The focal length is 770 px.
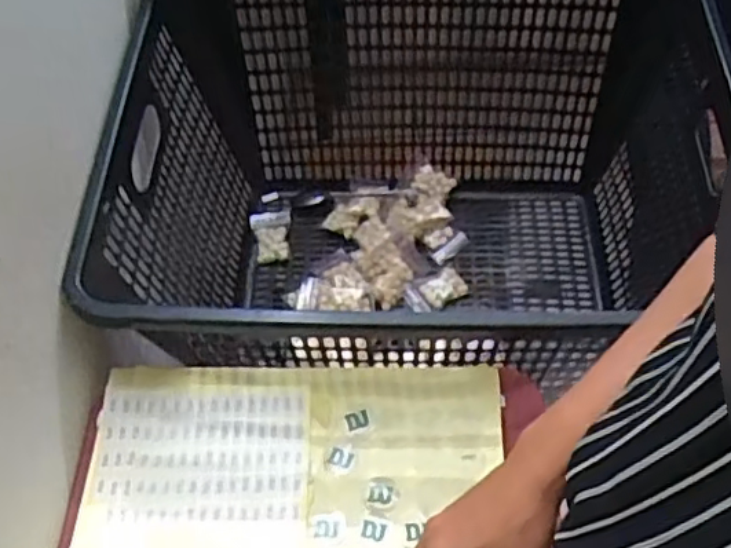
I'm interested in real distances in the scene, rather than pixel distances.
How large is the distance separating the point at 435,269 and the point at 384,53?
0.873 feet

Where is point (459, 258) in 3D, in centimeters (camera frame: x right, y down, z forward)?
(11.8, -2.0, 97.0)

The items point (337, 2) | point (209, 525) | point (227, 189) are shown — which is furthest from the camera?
point (227, 189)

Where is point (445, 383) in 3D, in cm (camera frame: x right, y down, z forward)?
(6.7, 9.2, 64.8)

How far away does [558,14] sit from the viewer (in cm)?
83.4

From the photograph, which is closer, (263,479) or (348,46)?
(263,479)

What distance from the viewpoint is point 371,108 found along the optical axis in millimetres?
958

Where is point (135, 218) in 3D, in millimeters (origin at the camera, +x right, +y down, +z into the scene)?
(-207, -50, 712)

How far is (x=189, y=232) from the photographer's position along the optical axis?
33.17 inches

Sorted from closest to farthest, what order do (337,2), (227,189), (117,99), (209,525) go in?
(209,525)
(117,99)
(337,2)
(227,189)

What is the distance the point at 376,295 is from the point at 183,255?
231 mm

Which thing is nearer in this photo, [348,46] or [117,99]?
[117,99]

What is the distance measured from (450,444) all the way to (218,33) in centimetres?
51.0

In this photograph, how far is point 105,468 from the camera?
2.023ft

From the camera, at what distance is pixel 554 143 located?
3.207 feet

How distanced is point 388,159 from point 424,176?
5.3 cm

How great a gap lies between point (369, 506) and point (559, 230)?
51.9cm

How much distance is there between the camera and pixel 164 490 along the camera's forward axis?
0.609 meters

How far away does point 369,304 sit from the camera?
0.920 metres

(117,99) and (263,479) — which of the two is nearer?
(263,479)

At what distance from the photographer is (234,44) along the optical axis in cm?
86.9

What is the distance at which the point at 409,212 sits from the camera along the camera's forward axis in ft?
3.153

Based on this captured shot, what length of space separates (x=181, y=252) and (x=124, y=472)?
260 millimetres
